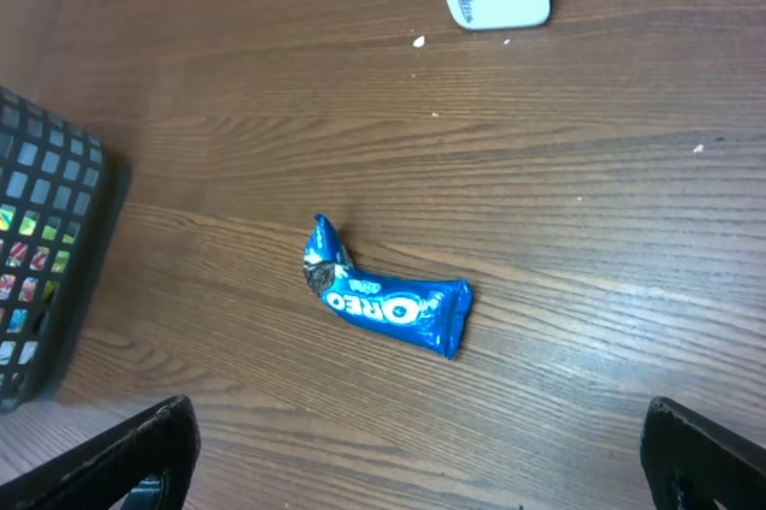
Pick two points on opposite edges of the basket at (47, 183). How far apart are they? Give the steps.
True size: about 35.0 cm
Edges: (48, 112), (48, 395)
Apparent size = 395 - 112 = 283 px
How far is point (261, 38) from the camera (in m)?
0.558
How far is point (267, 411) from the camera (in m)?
0.433
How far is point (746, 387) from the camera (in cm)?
28.5
